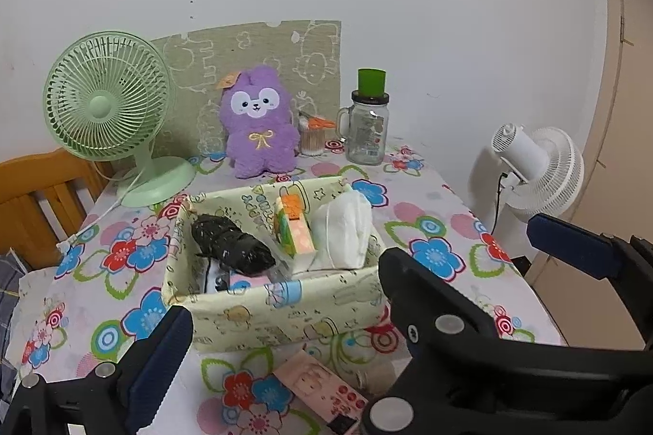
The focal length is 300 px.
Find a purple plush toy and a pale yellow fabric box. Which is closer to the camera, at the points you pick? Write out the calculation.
Purple plush toy: at (263, 139), depth ≈ 51.4 cm
Pale yellow fabric box: at (274, 314), depth ≈ 23.5 cm
Comparison: 23.5 < 51.4
Closer to the camera: pale yellow fabric box
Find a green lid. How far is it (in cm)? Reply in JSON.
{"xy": [370, 78], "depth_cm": 47.1}
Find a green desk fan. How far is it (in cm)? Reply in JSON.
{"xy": [108, 91], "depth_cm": 32.3}
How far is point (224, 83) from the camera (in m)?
0.518
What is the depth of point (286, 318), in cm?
24.5
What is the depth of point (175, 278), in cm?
24.2
